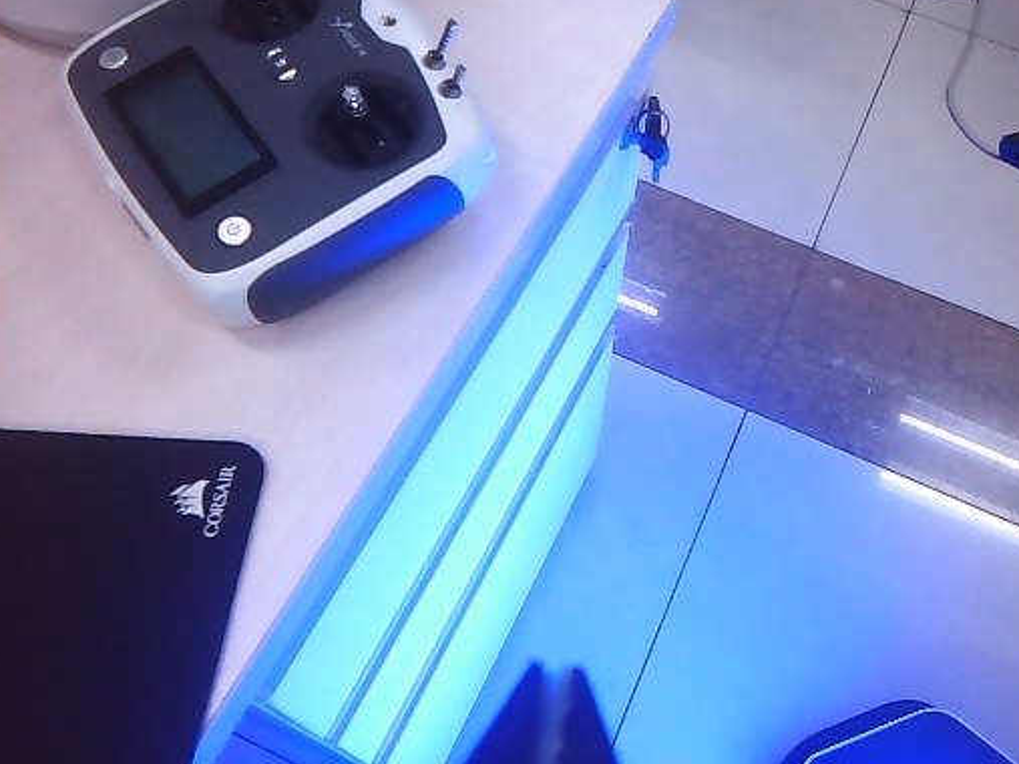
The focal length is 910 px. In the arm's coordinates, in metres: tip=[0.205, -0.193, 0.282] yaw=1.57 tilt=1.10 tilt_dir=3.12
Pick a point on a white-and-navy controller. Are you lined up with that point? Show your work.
White-and-navy controller: pixel (276, 117)
Where the gripper would land, going straight down: below the image
Error right in the image ~ -0.148 m
Error up in the image ~ 0.273 m
Image right, in the arm's axes = (cos(yaw), sin(yaw)) = (cos(1.57), sin(1.57)) = (0.001, 1.000)
Image up, in the arm's axes = (-sin(yaw), cos(yaw)) = (-1.000, 0.001)
Move = error right * image right + error up * image up = -0.148 * (0.001, 1.000) + 0.273 * (-1.000, 0.001) = (-0.273, -0.148) m
New position = tip + move = (0.205, -0.193) + (-0.273, -0.148) = (-0.068, -0.341) m
Length of the move = sqrt((-0.273)**2 + (-0.148)**2) = 0.311 m
Lined up (within 0.02 m)? 0.311 >= 0.02, so no
